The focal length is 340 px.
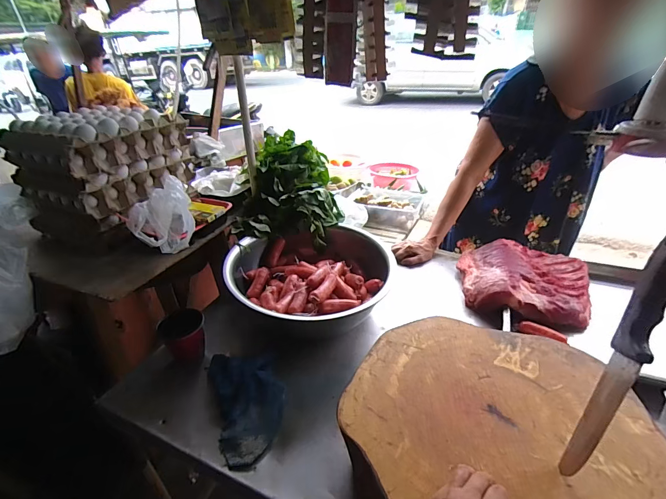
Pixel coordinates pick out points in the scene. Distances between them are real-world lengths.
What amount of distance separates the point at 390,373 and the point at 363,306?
0.16 metres

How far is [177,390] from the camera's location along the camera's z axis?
24.92 inches

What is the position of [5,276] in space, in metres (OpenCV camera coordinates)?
(-0.606, 0.049, 0.638)

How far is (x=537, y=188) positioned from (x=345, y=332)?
72.4cm

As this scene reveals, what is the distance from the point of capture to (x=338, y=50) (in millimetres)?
666

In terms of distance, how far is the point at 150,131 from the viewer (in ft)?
2.58

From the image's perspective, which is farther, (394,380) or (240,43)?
(240,43)

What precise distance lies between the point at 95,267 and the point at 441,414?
73.5cm

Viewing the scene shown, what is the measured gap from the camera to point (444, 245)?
4.137 ft

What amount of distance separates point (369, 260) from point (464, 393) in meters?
0.41

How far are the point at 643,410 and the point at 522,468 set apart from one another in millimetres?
220

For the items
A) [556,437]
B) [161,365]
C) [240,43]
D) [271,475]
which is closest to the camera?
[556,437]

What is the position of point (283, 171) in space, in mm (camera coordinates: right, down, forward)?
(-130, -207, 912)

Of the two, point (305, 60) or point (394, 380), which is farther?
point (305, 60)

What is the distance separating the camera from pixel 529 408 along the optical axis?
0.50 meters

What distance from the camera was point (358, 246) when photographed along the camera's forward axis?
860 mm

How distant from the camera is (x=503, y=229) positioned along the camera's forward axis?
1096 mm

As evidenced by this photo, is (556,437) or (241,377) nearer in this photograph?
(556,437)

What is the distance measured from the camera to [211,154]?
1.36 metres

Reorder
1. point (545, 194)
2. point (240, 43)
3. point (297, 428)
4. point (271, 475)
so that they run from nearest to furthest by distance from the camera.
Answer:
point (271, 475), point (297, 428), point (240, 43), point (545, 194)

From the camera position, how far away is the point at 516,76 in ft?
3.04

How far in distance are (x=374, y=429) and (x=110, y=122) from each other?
2.569 ft

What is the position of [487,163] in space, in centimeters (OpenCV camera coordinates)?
(44.9, -25.0, 100.2)
